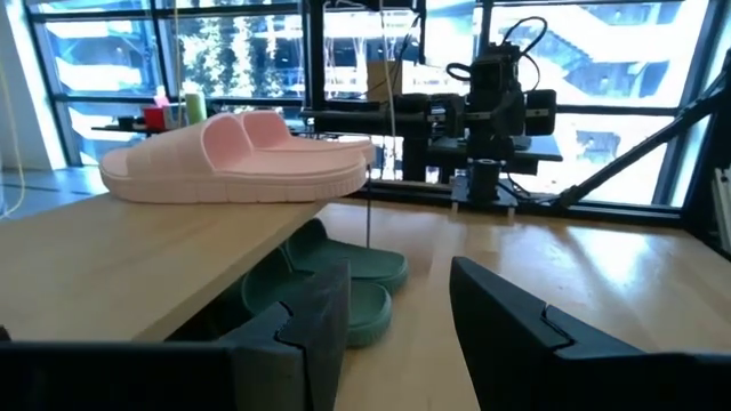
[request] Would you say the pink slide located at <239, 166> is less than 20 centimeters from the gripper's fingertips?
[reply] no
